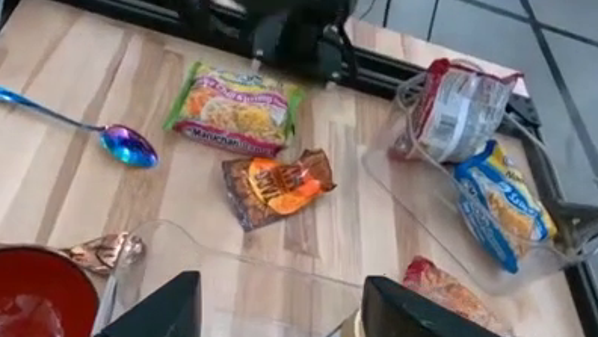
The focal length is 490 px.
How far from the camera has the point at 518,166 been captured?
0.724 meters

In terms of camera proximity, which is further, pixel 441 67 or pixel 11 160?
pixel 441 67

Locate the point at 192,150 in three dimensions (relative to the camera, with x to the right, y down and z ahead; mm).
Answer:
(-120, -20, 542)

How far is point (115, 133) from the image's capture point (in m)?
0.497

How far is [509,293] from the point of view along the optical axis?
0.577 metres

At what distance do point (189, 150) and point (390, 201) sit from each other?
0.809 ft

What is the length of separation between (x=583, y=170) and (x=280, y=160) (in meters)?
2.363

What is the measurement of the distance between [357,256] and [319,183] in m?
0.089

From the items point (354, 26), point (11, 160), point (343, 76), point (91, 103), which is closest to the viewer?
point (11, 160)

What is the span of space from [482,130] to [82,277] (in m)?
0.491

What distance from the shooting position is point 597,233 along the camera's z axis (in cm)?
57.2

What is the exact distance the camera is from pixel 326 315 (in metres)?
0.474

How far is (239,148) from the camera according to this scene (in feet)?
1.807

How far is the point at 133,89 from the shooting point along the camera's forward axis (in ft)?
1.864

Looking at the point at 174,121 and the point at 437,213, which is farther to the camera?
the point at 437,213

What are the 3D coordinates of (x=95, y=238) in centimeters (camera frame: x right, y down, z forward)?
(-18.9, 6.4, 43.3)

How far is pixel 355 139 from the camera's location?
652 mm

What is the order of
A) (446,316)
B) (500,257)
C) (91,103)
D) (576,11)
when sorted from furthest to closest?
(576,11), (500,257), (91,103), (446,316)

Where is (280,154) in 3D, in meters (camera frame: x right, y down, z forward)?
(-0.024, -0.015, 0.586)

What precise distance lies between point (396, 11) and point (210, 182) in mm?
2583

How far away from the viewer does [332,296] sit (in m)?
0.489

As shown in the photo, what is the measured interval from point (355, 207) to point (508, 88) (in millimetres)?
228

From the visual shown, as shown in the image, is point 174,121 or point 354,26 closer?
point 174,121
